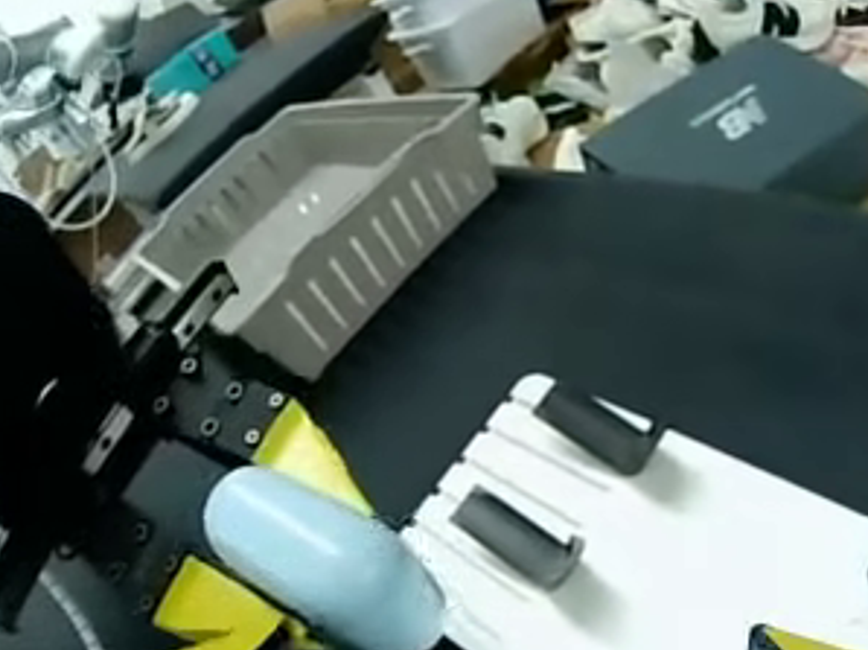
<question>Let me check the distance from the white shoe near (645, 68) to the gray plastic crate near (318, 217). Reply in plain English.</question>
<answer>It comes to 19.9 in.</answer>
